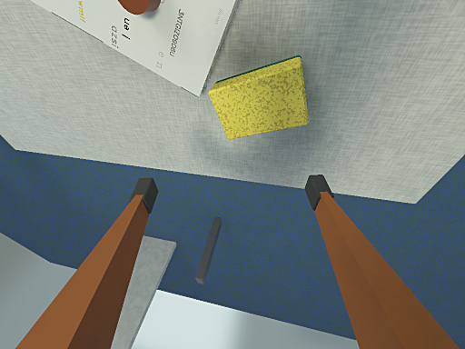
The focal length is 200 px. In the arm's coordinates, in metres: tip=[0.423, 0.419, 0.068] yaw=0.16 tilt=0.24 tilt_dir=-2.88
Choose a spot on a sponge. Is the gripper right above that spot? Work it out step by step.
Sponge: pixel (262, 99)
Going straight down, the gripper lands at: (254, 109)
Offset right in the picture ≈ 0.008 m
Offset up in the picture ≈ 0.011 m
Picture right, in the arm's axes = (cos(yaw), sin(yaw)) = (cos(0.16), sin(0.16)) = (0.987, 0.159)
Picture up, in the arm's axes = (-sin(yaw), cos(yaw)) = (-0.159, 0.987)
Move = offset right × picture right + offset up × picture up = 0.008 × (0.987, 0.159) + 0.011 × (-0.159, 0.987) = (0.006, 0.012) m
Goal = tip + move = (0.423, 0.419) + (0.006, 0.012) = (0.429, 0.431) m
Length of the move = √(0.006² + 0.012²) = 0.013 m
Lined up (within 0.02 m)? 0.013 < 0.02, so yes
